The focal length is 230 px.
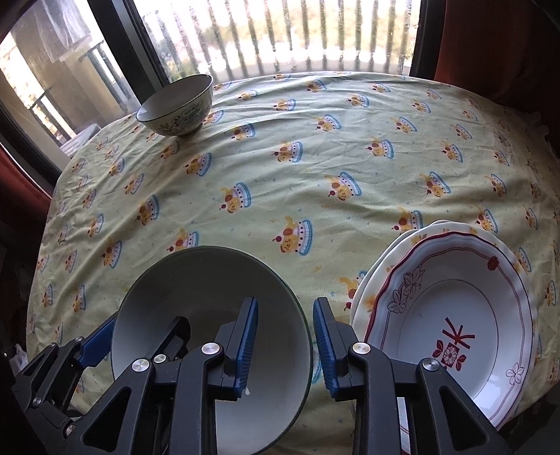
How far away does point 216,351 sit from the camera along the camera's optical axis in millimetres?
72

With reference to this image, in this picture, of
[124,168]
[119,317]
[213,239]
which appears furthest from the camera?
[124,168]

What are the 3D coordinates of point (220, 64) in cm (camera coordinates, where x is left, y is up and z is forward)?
(51.9, 142.8, 161.9)

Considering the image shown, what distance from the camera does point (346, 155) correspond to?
10.11 inches

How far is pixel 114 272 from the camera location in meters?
0.226

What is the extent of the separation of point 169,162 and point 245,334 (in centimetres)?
28.7

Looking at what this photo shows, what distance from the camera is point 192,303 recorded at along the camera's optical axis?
0.140 meters

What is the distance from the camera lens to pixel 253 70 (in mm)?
1694

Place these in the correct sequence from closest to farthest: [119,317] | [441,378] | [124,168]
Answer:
[441,378], [119,317], [124,168]

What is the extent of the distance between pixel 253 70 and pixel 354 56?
87.4 cm

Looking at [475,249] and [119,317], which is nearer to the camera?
[119,317]

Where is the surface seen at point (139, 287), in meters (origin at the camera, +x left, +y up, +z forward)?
(0.090, -0.036, 0.126)

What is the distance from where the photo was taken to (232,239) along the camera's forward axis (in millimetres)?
224

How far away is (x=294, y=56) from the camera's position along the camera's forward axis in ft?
5.143

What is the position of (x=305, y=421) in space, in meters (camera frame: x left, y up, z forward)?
(-0.020, -0.153, 0.137)

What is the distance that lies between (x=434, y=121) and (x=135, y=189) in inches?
18.14

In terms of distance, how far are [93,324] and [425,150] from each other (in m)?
0.476

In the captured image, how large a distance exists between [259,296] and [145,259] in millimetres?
172

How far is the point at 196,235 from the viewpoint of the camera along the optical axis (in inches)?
9.13

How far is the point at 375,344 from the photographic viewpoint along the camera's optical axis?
117mm

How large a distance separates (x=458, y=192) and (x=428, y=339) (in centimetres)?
18.0

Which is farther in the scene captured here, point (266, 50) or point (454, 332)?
point (266, 50)

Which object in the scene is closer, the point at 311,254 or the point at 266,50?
the point at 311,254
